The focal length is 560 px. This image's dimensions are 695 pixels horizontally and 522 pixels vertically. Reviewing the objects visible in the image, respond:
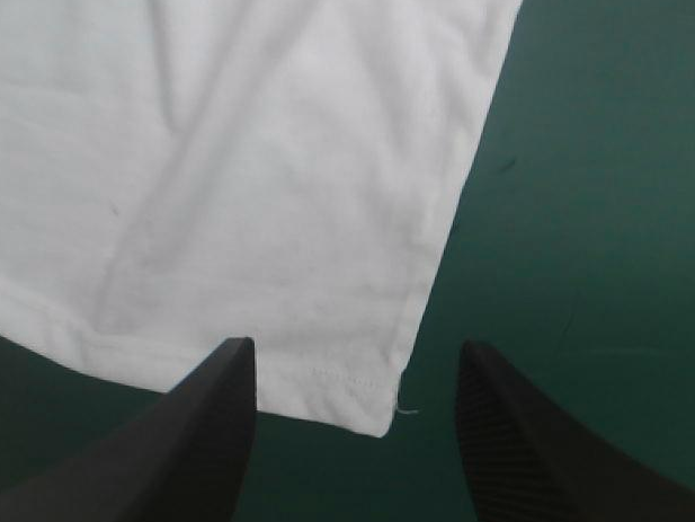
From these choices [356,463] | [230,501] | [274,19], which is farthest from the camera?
[356,463]

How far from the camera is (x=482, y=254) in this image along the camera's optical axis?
226 mm

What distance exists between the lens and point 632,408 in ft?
0.789

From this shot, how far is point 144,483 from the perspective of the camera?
0.228 ft

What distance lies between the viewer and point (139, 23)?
0.669ft

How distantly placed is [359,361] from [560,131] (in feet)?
0.401

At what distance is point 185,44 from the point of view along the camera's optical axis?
0.205 meters

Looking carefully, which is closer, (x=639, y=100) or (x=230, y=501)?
(x=230, y=501)

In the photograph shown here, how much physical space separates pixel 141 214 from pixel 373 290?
0.316 ft

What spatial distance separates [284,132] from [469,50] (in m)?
0.076

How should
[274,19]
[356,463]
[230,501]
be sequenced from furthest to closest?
1. [356,463]
2. [274,19]
3. [230,501]

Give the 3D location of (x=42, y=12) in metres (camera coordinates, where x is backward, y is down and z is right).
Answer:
(-0.204, -0.092, -0.113)

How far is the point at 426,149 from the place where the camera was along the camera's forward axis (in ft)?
0.687

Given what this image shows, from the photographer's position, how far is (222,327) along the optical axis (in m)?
0.232

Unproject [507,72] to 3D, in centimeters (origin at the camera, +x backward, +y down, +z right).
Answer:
(-21.1, -7.2, 6.1)

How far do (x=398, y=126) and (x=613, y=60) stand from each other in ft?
0.282

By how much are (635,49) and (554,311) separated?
0.106 metres

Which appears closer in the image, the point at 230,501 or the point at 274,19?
the point at 230,501

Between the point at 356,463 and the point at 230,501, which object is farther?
the point at 356,463

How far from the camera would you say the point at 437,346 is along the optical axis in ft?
0.771

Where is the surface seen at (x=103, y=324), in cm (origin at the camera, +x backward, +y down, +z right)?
(-23.3, 2.6, -10.1)

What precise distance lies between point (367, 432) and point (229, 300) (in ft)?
0.270

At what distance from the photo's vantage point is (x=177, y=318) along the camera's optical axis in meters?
0.232
